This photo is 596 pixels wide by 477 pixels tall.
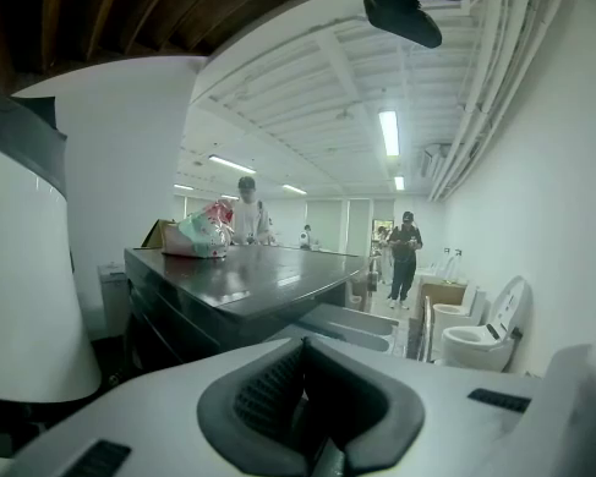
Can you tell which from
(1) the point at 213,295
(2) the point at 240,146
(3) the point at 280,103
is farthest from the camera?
(2) the point at 240,146

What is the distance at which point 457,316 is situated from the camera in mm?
1706

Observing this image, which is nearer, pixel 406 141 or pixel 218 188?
pixel 406 141

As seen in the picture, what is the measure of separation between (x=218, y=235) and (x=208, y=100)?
2.687 meters

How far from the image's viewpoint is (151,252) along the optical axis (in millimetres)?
427

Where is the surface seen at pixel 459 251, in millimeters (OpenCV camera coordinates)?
(3360, 233, 3113)

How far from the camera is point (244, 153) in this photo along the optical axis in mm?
3962

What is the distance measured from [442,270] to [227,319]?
4.650 metres

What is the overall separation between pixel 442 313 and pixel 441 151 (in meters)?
2.729

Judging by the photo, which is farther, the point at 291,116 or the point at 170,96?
the point at 291,116

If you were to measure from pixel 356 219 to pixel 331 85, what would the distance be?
3811 mm

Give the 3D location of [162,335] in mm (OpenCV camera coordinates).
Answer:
(-230, 162, 249)

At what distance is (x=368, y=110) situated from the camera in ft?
6.915

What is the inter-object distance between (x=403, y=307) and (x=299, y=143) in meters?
3.852

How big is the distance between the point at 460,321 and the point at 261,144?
436.5 cm

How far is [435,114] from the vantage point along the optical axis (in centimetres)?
194.5

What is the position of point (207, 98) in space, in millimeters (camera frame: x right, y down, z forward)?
(-1229, -1918, 2057)

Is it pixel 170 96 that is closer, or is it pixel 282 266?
pixel 282 266

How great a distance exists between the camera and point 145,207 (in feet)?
4.078

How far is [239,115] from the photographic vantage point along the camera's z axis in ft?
8.448

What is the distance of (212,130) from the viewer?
9.484 ft

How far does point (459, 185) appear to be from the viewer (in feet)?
11.075

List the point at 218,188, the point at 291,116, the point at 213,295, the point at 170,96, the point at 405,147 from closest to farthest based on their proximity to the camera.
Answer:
the point at 213,295 < the point at 170,96 < the point at 291,116 < the point at 405,147 < the point at 218,188
